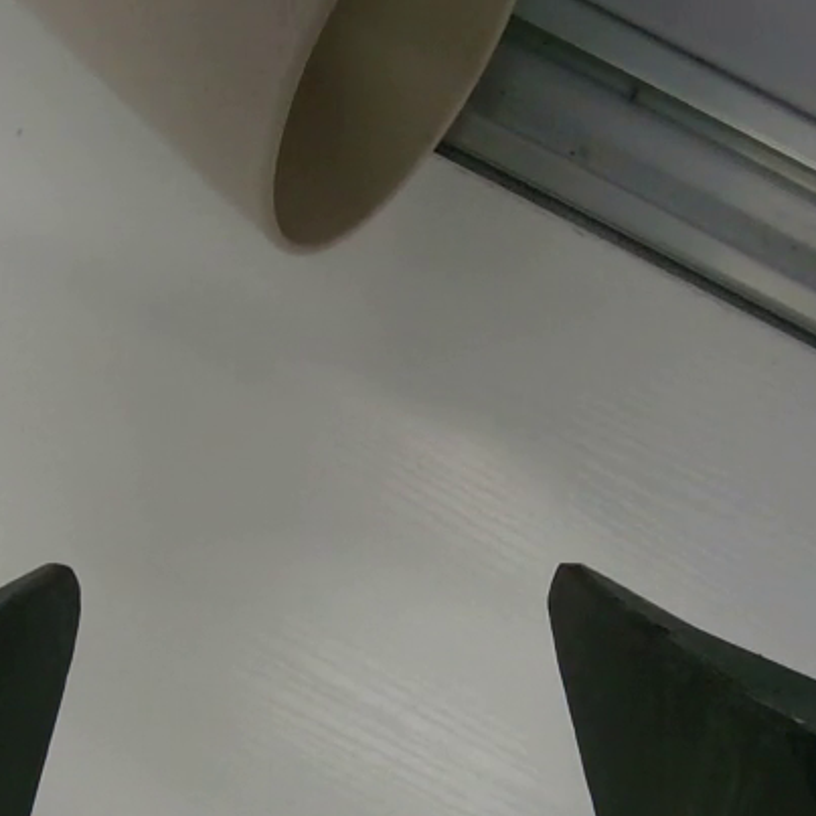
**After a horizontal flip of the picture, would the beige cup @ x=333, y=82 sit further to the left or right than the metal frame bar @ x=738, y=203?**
right

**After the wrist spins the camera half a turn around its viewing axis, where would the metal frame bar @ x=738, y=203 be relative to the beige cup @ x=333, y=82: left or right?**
left

